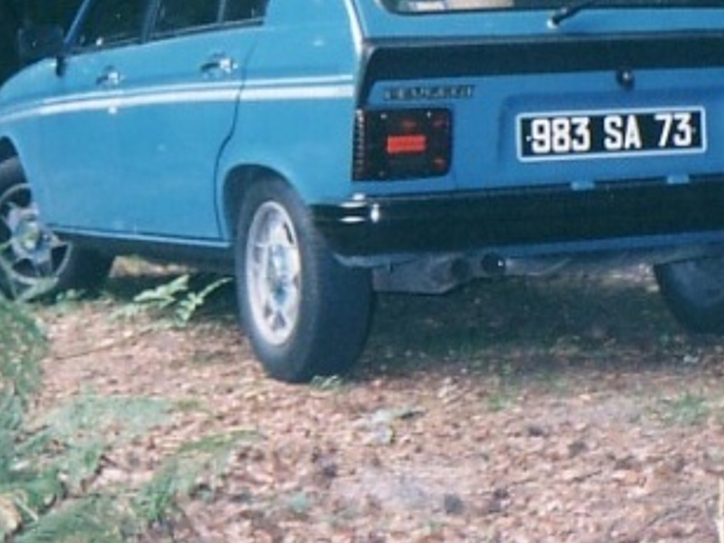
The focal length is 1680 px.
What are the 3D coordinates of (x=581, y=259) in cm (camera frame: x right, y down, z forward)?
(72, -4, 547)

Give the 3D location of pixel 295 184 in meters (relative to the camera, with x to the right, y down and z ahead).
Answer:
(-0.22, -0.28, 5.45)

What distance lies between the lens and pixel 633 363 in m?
5.97

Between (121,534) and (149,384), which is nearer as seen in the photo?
(121,534)

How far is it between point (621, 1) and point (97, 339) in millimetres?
2747

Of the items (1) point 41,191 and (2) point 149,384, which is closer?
(2) point 149,384

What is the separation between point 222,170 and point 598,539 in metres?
2.44

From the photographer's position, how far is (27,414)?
4.85 m

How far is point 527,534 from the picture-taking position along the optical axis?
163 inches

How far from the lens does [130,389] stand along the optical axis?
20.0ft

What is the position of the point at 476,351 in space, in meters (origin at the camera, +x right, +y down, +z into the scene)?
(0.43, 0.30, 6.33)

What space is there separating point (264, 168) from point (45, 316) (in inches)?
87.1

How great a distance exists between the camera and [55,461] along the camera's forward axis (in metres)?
4.57

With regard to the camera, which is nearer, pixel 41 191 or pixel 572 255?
pixel 572 255

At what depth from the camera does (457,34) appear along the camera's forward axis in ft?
17.0

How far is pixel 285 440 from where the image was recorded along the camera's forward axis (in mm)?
5089

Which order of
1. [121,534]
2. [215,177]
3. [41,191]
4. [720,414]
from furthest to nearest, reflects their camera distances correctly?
1. [41,191]
2. [215,177]
3. [720,414]
4. [121,534]

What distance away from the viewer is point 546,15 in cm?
529

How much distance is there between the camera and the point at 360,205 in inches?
203

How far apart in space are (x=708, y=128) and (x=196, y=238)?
6.53ft

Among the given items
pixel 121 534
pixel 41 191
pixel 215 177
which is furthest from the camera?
pixel 41 191

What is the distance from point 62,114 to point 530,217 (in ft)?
9.51

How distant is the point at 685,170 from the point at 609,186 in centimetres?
29
